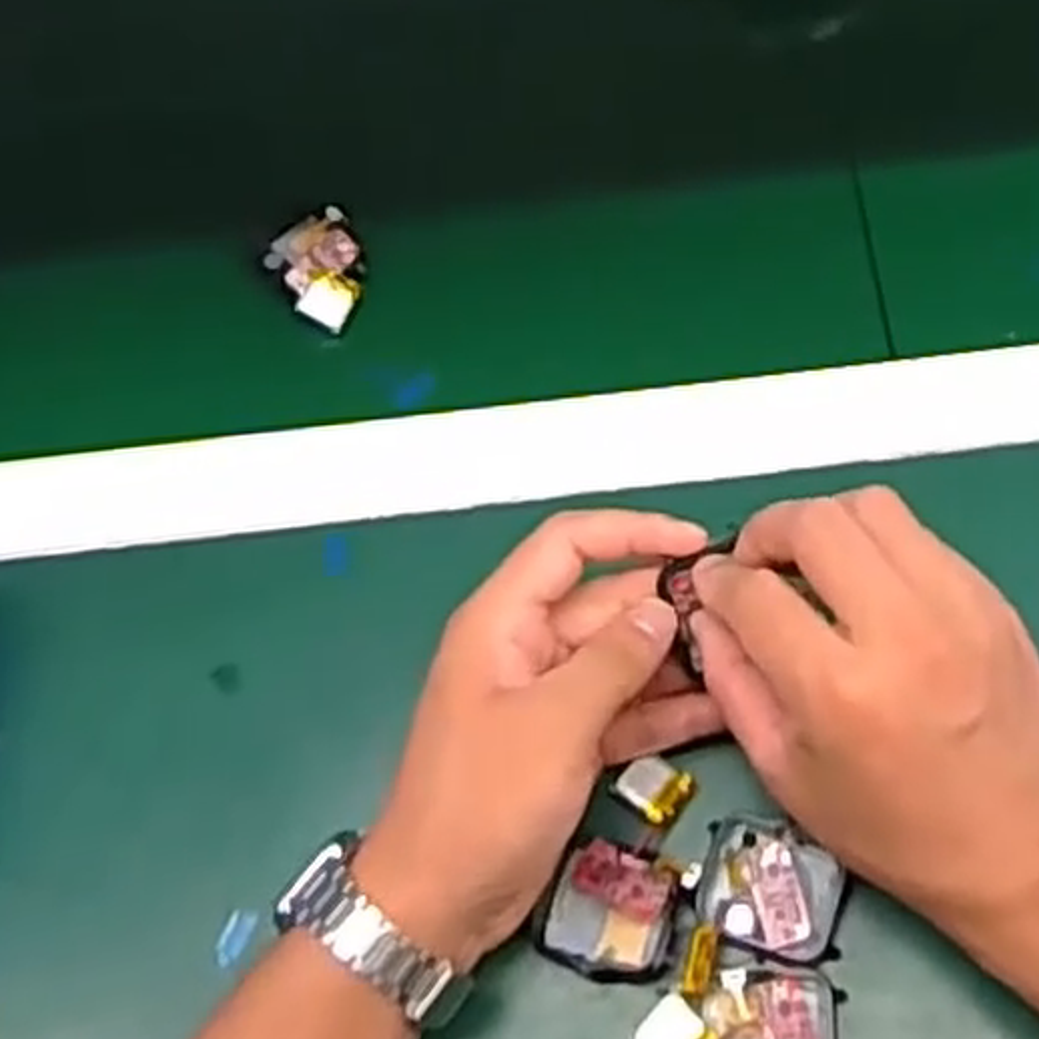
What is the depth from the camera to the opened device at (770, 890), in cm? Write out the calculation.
Edges: (701, 871), (842, 906)
Real size across the line of sight: about 4.6 cm
Apparent size = sqrt((842 - 701)^2 + (906 - 871)^2) = 145 px
Focal length: about 1390 px
Depth = focal length * real size / apparent size = 1390 * 4.6 / 145 = 44.1 cm
